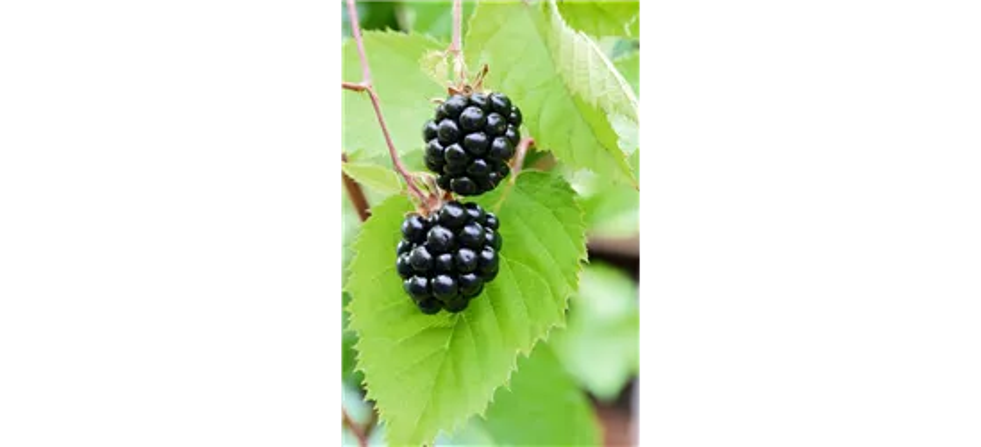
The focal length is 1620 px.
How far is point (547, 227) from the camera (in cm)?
36.1
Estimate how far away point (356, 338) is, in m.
0.363
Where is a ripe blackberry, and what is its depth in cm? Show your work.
Pixel: (447, 256)
Edge pixels: (413, 301), (483, 210)
Size in the image = √((483 − 413)² + (301 − 210)²) = 115 px
Actual size ≈ 2.4 cm
Distance from the camera = focal length × actual size / size in the image = 1620 × 2.4 / 115 = 33.8 cm
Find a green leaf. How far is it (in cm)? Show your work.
Pixel: (603, 331)
Edge pixels: (599, 397), (606, 265)
Size in the image = √((606 − 599)² + (397 − 265)²) = 132 px
Actual size ≈ 3.1 cm
Distance from the camera = focal length × actual size / size in the image = 1620 × 3.1 / 132 = 38.0 cm
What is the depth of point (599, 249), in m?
0.373
